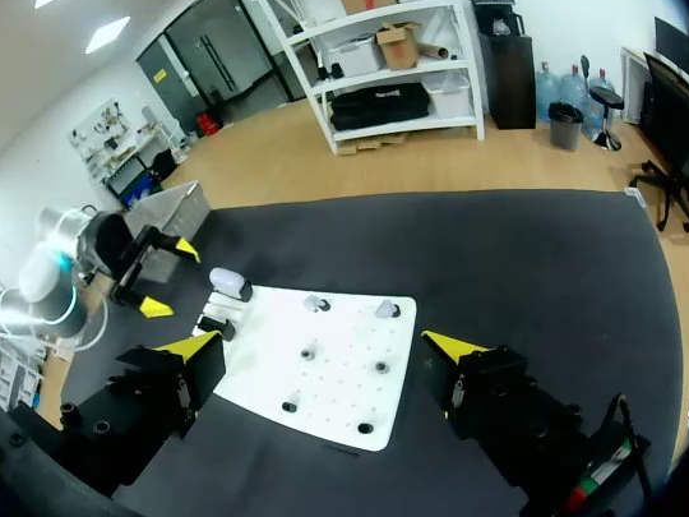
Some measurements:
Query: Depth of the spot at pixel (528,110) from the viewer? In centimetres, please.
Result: 136.5 cm
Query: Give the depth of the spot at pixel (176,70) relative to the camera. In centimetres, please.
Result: 299.5 cm
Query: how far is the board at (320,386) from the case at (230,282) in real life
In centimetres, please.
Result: 17.4 cm
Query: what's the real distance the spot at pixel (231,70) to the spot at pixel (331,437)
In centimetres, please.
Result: 452.1 cm
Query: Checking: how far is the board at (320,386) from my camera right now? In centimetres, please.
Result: 25.0 cm
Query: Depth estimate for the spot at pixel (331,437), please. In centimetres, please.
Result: 21.3 cm
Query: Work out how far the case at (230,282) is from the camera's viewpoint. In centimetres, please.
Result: 32.5 cm
